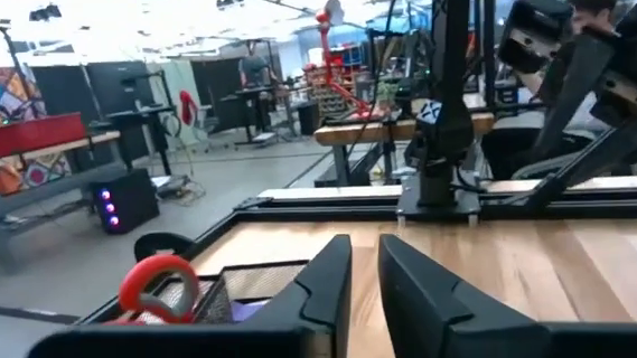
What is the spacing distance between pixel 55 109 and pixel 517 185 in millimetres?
4327

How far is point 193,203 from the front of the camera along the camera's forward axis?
11.872 feet

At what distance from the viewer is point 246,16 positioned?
4.995 meters

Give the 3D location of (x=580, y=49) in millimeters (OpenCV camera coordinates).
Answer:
(192, -95, 256)

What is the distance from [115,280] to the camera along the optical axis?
7.762ft

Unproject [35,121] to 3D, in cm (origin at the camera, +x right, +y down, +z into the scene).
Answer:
(-216.2, -43.8, 286.5)

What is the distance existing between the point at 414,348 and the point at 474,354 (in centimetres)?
2.7

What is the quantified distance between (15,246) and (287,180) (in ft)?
8.085

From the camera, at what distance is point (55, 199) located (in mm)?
3635

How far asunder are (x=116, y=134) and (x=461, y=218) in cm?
369.2

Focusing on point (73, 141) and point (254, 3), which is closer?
point (73, 141)

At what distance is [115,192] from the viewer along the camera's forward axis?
3106 mm

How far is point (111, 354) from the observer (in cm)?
3.6

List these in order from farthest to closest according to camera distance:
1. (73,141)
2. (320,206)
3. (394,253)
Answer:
(73,141) > (320,206) > (394,253)

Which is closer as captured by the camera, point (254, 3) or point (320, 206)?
point (320, 206)

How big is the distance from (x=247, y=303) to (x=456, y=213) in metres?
0.326

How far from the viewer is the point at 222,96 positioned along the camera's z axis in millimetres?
5265

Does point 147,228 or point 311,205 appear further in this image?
point 147,228

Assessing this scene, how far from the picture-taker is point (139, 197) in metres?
3.300

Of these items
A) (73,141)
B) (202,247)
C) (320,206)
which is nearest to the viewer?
(202,247)

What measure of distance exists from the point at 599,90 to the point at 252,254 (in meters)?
0.465

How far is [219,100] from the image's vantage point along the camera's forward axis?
17.169 feet

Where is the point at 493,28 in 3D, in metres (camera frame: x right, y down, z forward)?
(0.676, -0.582, 1.379)
